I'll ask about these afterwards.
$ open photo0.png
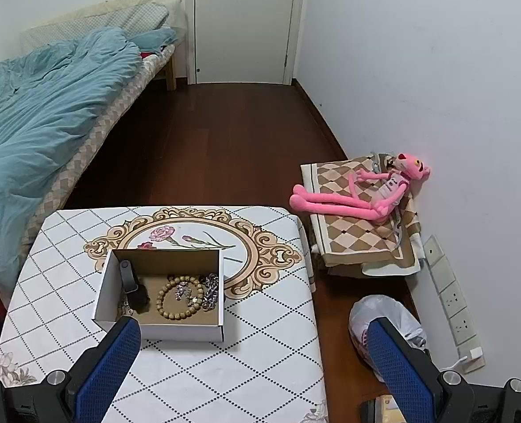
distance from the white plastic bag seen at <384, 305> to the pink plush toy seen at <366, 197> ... 16 inches
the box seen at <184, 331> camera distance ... 13 inches
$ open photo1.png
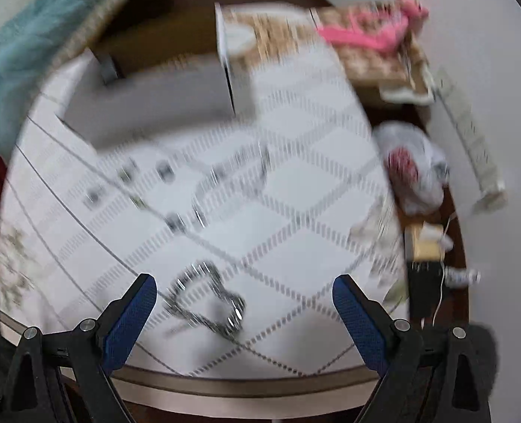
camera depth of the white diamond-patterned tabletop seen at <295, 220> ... 7 inches
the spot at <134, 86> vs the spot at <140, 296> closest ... the spot at <140, 296>
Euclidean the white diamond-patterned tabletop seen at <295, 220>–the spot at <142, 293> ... 5 inches
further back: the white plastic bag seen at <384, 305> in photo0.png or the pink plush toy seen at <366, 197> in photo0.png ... the pink plush toy
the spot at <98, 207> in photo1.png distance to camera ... 8 inches
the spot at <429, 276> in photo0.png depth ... 30 inches
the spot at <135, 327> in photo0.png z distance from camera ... 4 inches
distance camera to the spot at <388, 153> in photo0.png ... 40 inches
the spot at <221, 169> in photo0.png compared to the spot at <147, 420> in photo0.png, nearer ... the spot at <147, 420> in photo0.png
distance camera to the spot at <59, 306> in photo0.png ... 14 inches
